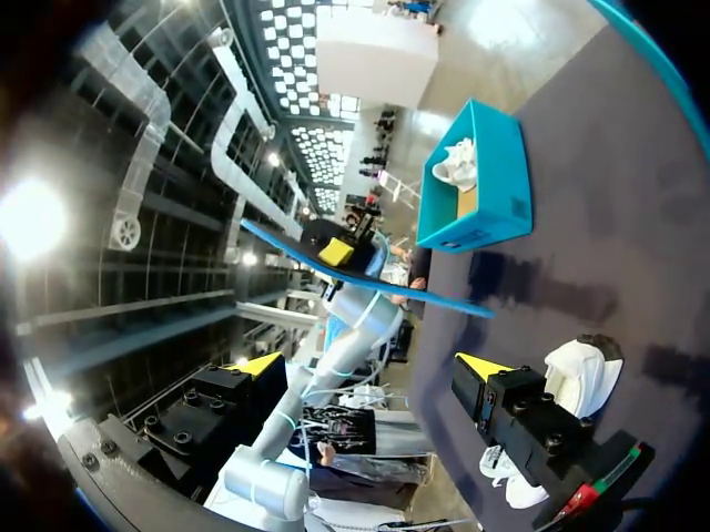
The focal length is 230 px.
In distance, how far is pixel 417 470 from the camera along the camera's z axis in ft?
5.732

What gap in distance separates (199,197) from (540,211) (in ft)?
18.767

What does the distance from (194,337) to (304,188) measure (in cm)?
589.8

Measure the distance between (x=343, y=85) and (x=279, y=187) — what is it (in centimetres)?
400.9

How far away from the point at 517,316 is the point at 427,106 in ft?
16.977

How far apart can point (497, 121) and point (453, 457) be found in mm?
852

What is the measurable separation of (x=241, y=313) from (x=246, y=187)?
11.741 feet

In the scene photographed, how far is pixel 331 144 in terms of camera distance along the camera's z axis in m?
6.775

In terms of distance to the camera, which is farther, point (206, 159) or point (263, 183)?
point (263, 183)

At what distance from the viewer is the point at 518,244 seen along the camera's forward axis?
1.389 feet

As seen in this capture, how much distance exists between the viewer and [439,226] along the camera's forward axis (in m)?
0.733

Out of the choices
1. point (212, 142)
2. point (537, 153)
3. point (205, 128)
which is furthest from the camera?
point (212, 142)

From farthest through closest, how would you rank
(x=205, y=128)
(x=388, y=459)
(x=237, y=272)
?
(x=237, y=272) > (x=205, y=128) > (x=388, y=459)

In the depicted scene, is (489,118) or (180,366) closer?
(489,118)

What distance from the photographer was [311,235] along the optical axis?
1.103 feet

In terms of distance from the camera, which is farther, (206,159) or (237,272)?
(237,272)

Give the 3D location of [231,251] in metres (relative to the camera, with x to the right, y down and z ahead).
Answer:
(-3.880, -0.601, 5.664)

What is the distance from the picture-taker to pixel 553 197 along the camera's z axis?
1.047 feet

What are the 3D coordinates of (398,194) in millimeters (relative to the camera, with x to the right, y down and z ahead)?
(537, -1496, 4278)

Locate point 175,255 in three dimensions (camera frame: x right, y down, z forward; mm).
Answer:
(-4109, -362, 3650)

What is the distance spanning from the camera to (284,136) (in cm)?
658.2

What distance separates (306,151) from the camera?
695.5 centimetres

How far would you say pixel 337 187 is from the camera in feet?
24.718
